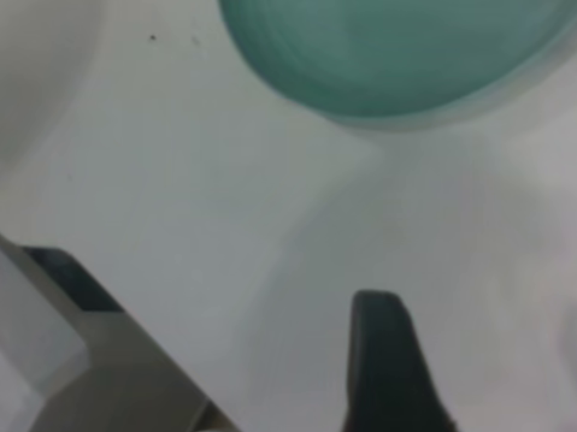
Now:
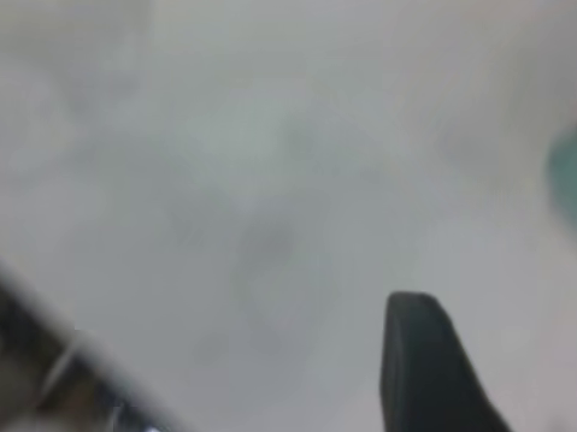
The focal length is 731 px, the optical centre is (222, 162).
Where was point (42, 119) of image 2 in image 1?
[137, 66]
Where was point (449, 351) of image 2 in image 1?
on the gripper
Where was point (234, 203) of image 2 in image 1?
[448, 174]
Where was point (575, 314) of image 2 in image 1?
out of view
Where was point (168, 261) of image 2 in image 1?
[345, 277]
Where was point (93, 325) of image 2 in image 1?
[241, 379]
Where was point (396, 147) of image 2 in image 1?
out of view
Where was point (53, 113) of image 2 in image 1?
[150, 55]
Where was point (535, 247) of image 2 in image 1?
out of view
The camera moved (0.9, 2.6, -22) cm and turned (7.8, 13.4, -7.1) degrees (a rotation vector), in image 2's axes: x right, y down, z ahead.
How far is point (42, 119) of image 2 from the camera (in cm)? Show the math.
Match in image 1: (137, 66)
Lens distortion: small
Corrected for the turn = (137, 66) rotated by (-7.8, -13.4, 7.1) degrees = (-35, 143)
Shift in x = -35 - 42 = -77 px
Pixels from centre = -35 - 222 = -257 px
Depth = (focal length * move right - pixels from centre * move ahead) / shift = (731 * 0.9 - (-257) * (-22)) / (-77) = (657.9 - 5654) / (-77) = -4996.1 / (-77) = 64.9 cm
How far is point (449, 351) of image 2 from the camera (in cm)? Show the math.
Match in image 1: it moves with the camera, so can't triangulate
Depth ≈ 10.2 cm
